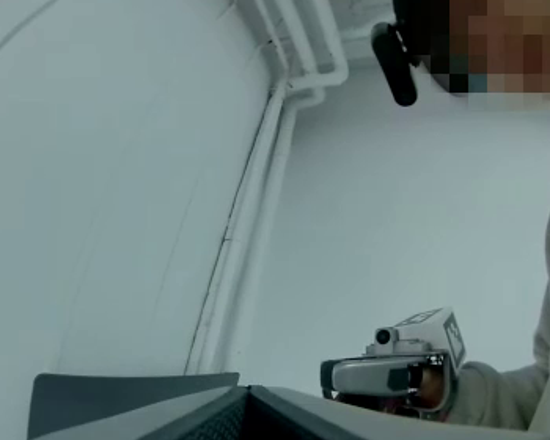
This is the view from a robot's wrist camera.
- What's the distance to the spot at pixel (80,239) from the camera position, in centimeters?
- About 50.4 centimeters
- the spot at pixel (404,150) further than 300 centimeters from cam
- No
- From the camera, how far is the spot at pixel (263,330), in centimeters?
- About 107.4 centimeters
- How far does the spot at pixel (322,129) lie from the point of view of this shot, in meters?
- About 1.686 meters
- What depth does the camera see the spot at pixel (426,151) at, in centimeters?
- About 137.4 centimeters
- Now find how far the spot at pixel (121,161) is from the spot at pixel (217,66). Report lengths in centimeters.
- About 79.8 centimeters
